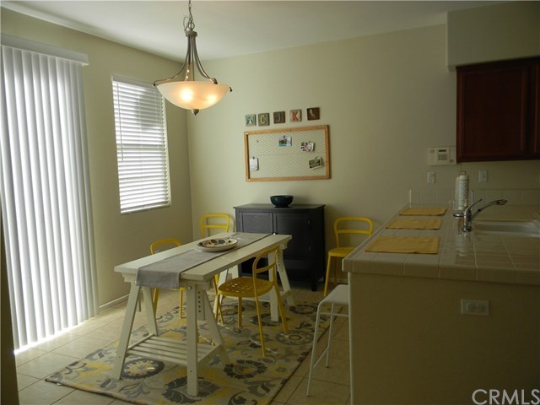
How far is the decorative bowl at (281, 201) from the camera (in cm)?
500.3
